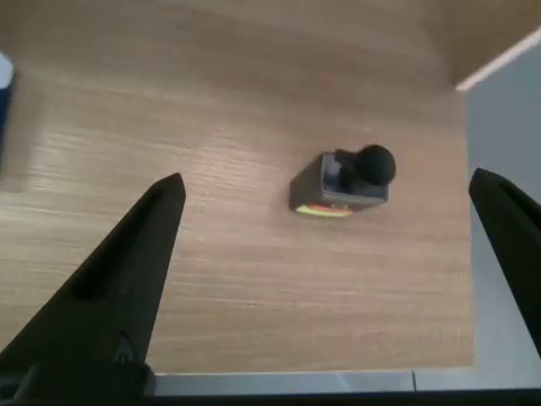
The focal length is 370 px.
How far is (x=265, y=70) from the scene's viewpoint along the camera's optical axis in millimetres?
392

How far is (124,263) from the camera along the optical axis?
0.273 feet

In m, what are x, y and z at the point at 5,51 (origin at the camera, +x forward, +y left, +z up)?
(0.339, 0.235, 0.135)

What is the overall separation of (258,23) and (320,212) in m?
0.218

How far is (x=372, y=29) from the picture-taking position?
43.1cm

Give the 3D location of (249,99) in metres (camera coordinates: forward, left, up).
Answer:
(0.383, 0.021, 0.107)

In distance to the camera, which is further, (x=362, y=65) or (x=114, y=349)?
(x=362, y=65)

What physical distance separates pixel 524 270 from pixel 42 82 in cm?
39.0

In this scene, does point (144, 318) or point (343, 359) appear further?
point (343, 359)

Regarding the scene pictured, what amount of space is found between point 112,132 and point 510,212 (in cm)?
33.7

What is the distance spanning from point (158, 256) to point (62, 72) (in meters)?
0.323

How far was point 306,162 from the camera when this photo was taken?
38.6 centimetres

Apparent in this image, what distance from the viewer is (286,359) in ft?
1.146

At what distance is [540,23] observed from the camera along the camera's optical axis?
0.334 meters

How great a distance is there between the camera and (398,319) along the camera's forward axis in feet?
1.238

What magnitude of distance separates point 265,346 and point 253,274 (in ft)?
0.225

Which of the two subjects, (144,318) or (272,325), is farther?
(272,325)

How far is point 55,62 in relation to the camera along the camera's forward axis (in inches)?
13.63

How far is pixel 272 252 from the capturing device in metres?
0.365

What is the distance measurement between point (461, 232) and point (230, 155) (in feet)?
0.918

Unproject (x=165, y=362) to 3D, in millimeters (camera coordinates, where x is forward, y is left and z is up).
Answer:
(329, 92, -140)
